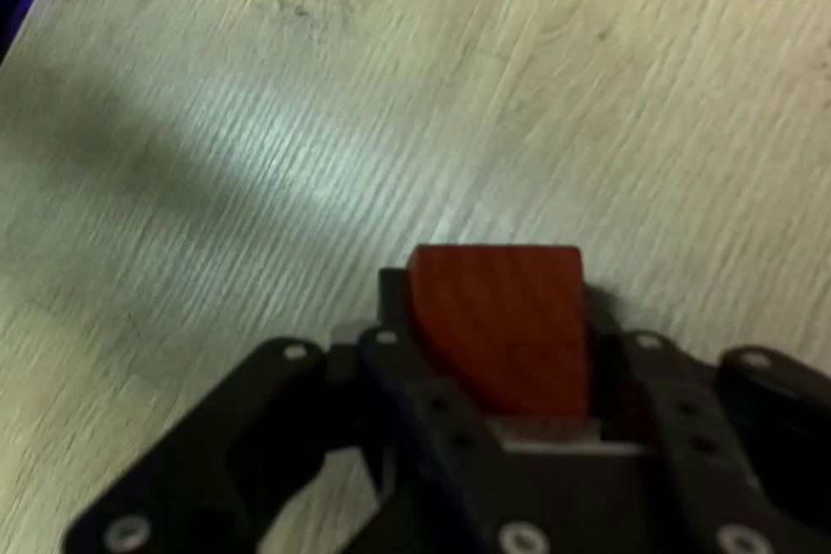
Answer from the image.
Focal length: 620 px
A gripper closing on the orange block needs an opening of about 38 mm.
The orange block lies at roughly 142 mm from the camera.
